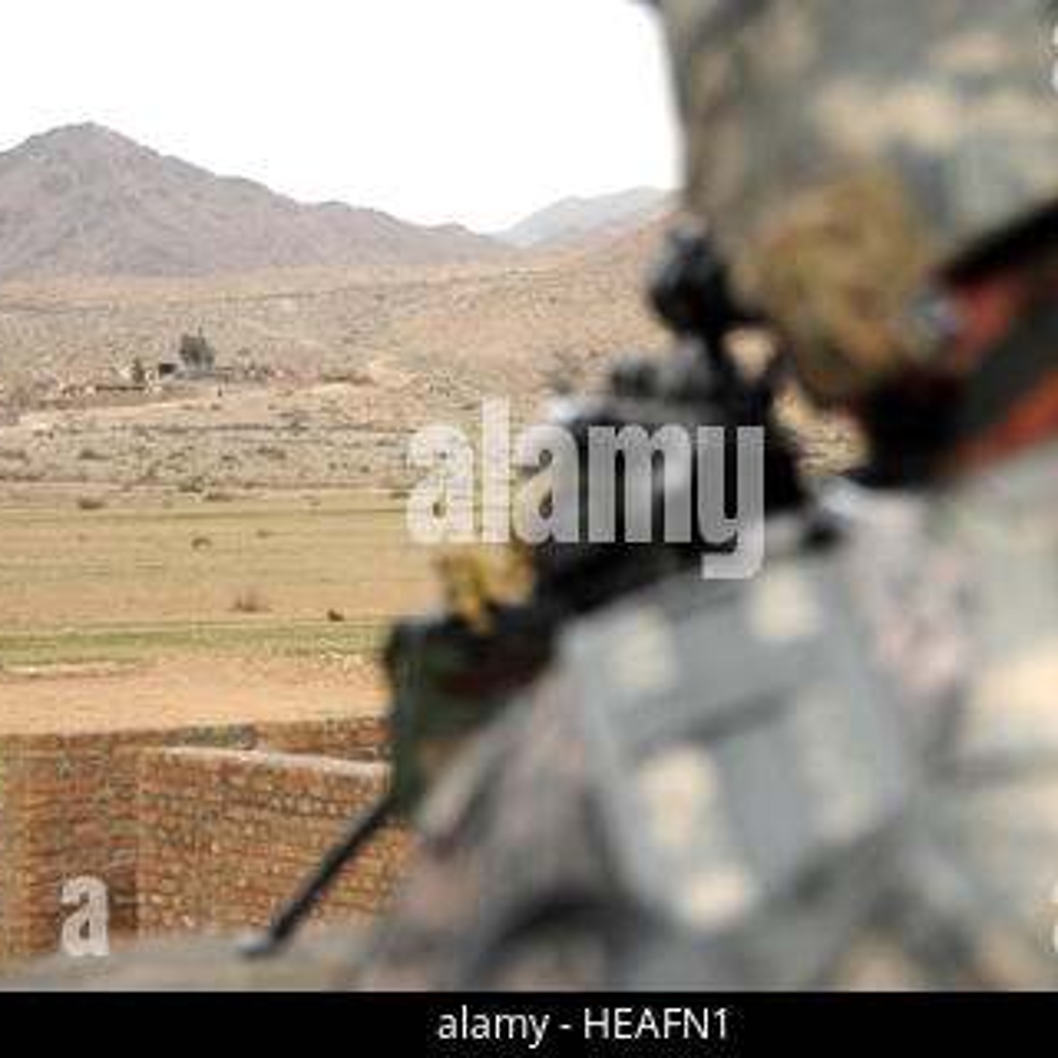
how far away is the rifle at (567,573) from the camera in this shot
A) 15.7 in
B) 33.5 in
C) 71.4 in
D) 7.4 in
C
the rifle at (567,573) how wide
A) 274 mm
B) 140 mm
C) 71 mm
C
